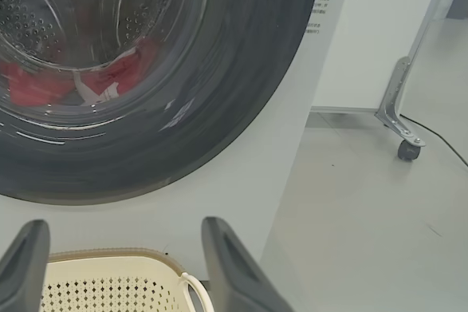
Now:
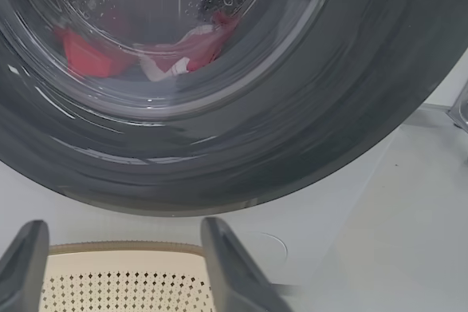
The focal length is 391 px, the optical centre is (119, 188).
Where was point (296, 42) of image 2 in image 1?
[206, 61]
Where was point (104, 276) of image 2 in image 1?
[72, 285]
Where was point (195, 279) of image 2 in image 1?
[156, 283]
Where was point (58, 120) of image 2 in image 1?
[7, 144]
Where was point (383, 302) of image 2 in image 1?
[327, 288]
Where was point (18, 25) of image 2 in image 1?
out of view
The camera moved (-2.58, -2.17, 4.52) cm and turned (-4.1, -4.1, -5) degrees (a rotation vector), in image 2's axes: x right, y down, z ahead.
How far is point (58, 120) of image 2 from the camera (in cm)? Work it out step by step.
In image 1: (7, 144)
Lens distortion: small
Without the rotation = (7, 144) rotated by (4.1, 4.1, 5) degrees = (41, 108)
Parallax in x = 41 - 58 = -17 px
Pixels from centre = 41 - 119 = -78 px
Depth = (focal length · move right - pixels from centre · move ahead) / parallax = (391 · (-2.58) - (-78) · 4.52) / (-17) = (-1008.78 - (-352.56)) / (-17) = -656.22 / (-17) = 38.6 cm
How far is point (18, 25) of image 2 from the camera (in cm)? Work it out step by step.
In image 1: out of view, so can't triangulate
Depth ≈ 37.7 cm
